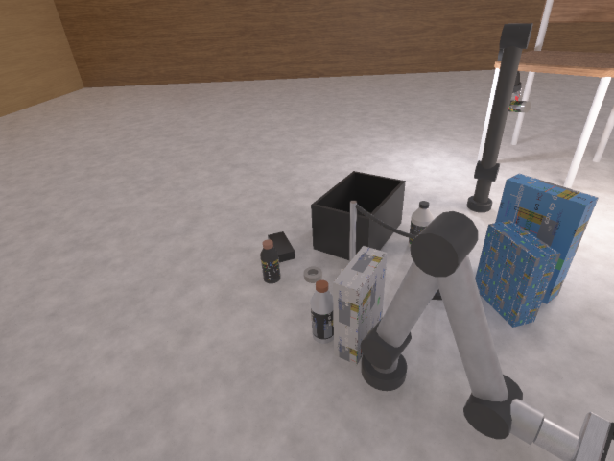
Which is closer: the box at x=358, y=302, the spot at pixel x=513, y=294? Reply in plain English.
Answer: The box at x=358, y=302 is closest.
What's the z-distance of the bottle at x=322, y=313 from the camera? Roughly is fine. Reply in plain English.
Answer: 840 mm or so.
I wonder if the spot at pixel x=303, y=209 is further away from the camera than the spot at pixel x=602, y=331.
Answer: Yes.
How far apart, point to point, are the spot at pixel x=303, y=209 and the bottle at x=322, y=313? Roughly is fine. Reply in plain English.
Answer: Estimated: 696 mm.
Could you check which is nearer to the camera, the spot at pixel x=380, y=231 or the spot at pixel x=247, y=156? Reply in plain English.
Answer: The spot at pixel x=380, y=231, I think.
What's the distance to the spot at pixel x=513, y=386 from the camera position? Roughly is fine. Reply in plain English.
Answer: Looks like 640 mm.
